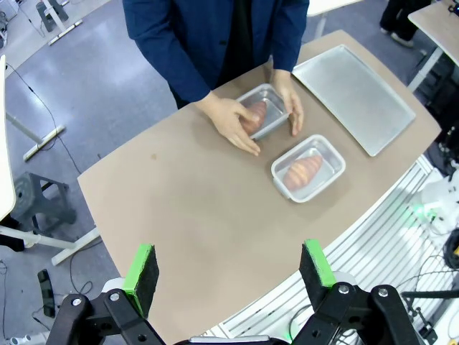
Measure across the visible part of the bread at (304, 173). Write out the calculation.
True size ≈ 7.0 cm
Opposite edges: (294, 162), (311, 180)
Size in pixels = sqrt((311 - 294)^2 + (180 - 162)^2) = 25 px
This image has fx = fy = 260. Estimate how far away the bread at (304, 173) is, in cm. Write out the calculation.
Distance from the camera = focal length * true size / size in pixels = 260 * 7.0 / 25 = 72.8 cm
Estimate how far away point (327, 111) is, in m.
0.794
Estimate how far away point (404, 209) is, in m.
0.804
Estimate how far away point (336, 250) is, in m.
0.774
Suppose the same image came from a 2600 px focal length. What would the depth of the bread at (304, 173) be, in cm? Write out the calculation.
Distance from the camera = focal length * true size / size in pixels = 2600 * 7.0 / 25 = 728.0 cm
